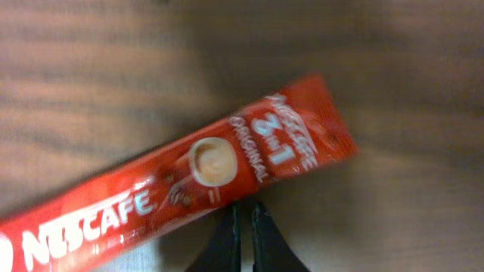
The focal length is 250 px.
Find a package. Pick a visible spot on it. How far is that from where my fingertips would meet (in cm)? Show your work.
Where the fingertips would meet: pixel (239, 225), depth ~ 9.5 cm
Package: pixel (283, 137), depth ~ 9.3 cm
Forward = object depth - fingertip depth = 9.3 - 9.5 = -0.2 cm
Right of the fingertips ~ 1.7 cm
Down from the fingertips ~ -3.4 cm
Straight-line distance = sqrt(forward**2 + right**2 + down**2) = sqrt((-0.2)**2 + 1.7**2 + (-3.4)**2) = 3.8 cm
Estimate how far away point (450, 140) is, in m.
0.102
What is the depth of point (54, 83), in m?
0.098
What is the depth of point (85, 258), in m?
0.089
